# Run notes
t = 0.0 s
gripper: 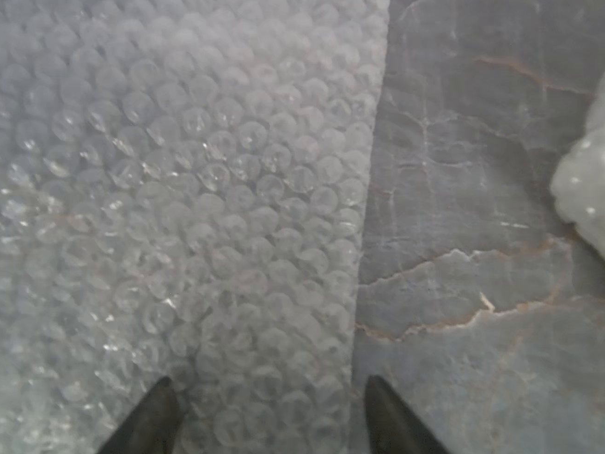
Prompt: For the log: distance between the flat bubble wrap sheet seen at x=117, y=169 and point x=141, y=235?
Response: ~2 centimeters

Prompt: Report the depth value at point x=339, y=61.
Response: 11 centimeters, roughly.

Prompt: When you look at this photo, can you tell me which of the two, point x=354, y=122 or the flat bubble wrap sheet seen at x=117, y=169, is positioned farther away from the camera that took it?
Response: The more distant is point x=354, y=122.

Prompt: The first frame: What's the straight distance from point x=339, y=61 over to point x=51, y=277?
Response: roughly 11 centimeters

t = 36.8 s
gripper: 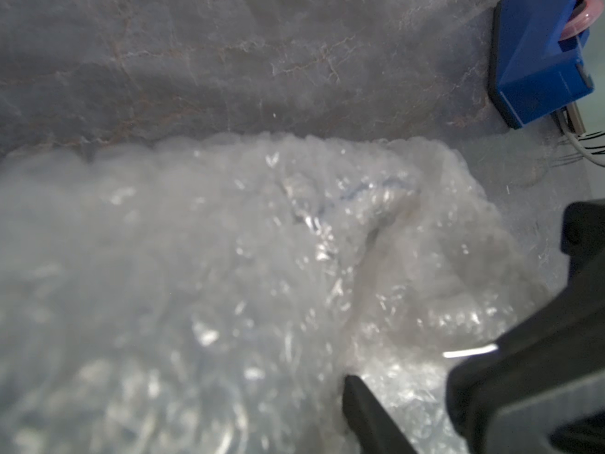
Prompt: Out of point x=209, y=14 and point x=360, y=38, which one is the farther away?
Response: Point x=360, y=38 is the farther one.

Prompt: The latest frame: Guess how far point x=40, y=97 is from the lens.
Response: Maybe 9 centimeters.

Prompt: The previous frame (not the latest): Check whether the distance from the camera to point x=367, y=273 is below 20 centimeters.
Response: Yes

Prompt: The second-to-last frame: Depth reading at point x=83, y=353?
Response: Looks like 9 centimeters.

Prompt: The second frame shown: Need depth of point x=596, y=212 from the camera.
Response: Its depth is about 12 centimeters.

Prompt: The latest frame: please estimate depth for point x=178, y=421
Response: Somewhere near 8 centimeters.

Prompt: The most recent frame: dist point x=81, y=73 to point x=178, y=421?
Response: Somewhere around 11 centimeters.

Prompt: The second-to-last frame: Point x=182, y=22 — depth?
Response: Point x=182, y=22 sits about 9 centimeters away.

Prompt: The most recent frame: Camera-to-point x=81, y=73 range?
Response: Looks like 10 centimeters.

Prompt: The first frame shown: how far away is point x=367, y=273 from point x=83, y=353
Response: My estimate is 9 centimeters.

